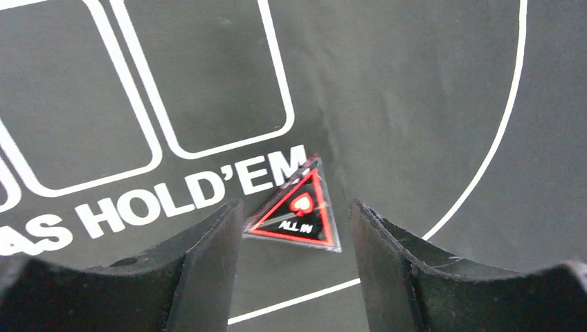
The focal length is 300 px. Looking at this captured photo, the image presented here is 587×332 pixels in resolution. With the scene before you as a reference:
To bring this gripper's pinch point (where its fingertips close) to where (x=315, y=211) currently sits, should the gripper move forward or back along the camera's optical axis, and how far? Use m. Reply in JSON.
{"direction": "forward", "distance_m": 0.047}

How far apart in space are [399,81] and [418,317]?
0.478 feet

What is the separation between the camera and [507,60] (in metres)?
0.188

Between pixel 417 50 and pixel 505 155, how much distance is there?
0.105 meters

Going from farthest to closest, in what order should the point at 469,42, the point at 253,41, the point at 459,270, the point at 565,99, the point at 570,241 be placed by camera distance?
1. the point at 570,241
2. the point at 565,99
3. the point at 469,42
4. the point at 253,41
5. the point at 459,270

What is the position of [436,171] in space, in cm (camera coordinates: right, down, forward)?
(9.5, 0.1, 20.6)

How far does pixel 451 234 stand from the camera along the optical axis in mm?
228

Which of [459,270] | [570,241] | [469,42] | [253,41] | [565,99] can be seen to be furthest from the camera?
[570,241]

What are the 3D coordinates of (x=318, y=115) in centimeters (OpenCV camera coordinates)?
(1.2, -3.2, 17.9)

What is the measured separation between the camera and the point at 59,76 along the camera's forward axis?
149mm

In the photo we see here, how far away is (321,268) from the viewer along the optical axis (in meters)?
0.218

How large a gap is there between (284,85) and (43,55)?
0.119 m

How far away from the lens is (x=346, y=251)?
216mm

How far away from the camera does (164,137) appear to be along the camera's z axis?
168mm

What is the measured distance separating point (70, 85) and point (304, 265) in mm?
176

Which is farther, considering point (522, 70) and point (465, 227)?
point (465, 227)

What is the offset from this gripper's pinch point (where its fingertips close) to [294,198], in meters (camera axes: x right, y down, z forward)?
(-0.001, -0.008, 0.042)

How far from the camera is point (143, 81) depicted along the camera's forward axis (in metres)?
0.156

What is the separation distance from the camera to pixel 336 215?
0.670ft

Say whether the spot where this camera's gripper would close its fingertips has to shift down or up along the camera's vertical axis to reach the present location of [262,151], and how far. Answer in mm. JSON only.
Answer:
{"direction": "up", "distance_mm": 38}

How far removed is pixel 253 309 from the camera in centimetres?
22.0

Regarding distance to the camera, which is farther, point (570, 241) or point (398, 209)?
point (570, 241)

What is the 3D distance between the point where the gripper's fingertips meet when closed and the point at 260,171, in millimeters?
49

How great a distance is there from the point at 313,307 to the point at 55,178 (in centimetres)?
18.9

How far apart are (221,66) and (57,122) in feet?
0.296

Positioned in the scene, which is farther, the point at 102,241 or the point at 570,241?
the point at 570,241

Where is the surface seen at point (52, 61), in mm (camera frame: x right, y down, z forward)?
(-121, -54, 146)
